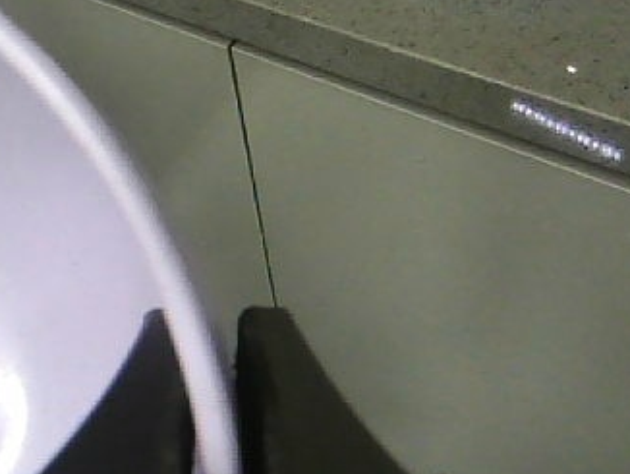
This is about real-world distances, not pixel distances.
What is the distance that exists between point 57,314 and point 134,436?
6.5cm

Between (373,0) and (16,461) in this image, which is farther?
(373,0)

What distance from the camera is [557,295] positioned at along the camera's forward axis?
683mm

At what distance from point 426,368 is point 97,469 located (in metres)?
0.801

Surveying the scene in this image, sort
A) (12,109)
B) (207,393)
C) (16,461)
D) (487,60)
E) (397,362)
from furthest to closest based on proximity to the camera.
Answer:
(397,362) > (487,60) > (16,461) > (12,109) > (207,393)

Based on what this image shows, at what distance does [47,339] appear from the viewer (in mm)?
149

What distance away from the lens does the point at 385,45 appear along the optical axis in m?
0.561

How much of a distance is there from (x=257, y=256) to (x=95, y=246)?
29.05 inches

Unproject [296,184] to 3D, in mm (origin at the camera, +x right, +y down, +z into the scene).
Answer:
(-14, -41, 745)

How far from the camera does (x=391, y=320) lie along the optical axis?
0.833 m

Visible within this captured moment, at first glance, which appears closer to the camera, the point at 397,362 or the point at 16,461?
the point at 16,461

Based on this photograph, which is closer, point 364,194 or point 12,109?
point 12,109

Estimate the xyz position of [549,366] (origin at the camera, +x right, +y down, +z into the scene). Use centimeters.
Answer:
(17.5, 9.6, 76.3)

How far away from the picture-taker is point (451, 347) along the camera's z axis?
2.675 feet

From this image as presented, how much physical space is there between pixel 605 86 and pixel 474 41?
0.075m

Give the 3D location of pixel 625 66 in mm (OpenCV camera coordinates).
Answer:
(168, -94, 537)

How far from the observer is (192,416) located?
0.312ft

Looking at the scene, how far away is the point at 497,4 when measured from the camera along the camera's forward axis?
570mm

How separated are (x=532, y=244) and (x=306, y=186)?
17.7cm

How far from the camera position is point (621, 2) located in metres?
0.563

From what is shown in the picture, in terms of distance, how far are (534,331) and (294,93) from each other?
252mm

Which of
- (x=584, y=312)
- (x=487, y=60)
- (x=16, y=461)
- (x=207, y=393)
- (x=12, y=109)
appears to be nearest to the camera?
(x=207, y=393)

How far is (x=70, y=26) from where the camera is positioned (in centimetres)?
72.6
